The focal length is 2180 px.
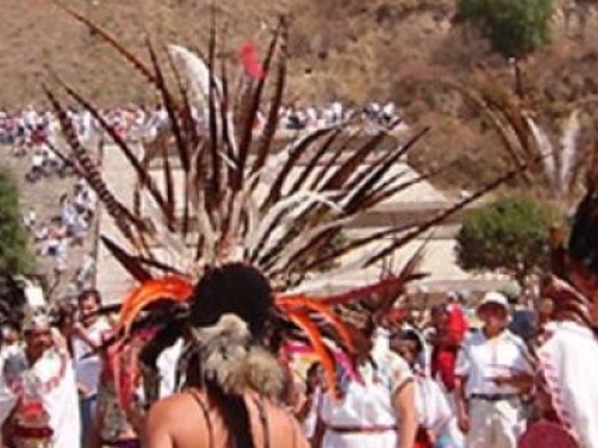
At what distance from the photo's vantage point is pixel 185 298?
6283 mm

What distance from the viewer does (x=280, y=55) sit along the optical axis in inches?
271

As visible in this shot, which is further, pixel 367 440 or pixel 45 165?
pixel 45 165

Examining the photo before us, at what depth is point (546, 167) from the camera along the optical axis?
8126mm

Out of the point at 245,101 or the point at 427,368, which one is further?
the point at 427,368

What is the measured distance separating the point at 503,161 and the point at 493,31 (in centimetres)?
7066

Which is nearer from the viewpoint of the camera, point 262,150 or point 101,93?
point 262,150

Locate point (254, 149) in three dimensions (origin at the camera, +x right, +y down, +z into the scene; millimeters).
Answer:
(-151, -252, 7339)

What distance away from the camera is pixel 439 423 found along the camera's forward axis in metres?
10.9

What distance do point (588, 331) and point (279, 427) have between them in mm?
2442

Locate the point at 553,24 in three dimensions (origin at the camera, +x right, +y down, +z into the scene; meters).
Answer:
(9.25, -7.25, 79.30)

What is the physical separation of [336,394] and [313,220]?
7.29 ft

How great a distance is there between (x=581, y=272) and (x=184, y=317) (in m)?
2.12

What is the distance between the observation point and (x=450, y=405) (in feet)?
39.6

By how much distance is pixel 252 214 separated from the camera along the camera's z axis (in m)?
6.58

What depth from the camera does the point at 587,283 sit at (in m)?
7.90

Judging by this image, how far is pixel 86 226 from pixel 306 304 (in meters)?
43.8

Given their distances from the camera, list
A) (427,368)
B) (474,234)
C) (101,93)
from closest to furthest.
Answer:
(427,368), (474,234), (101,93)

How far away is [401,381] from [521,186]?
3.11 feet

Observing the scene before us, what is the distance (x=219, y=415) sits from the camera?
5.51 meters

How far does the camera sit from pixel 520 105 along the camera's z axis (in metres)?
8.06

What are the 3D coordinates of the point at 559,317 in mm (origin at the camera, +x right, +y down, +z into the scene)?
(943, 337, 7949)

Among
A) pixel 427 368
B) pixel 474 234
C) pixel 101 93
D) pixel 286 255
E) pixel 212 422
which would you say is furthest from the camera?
pixel 101 93
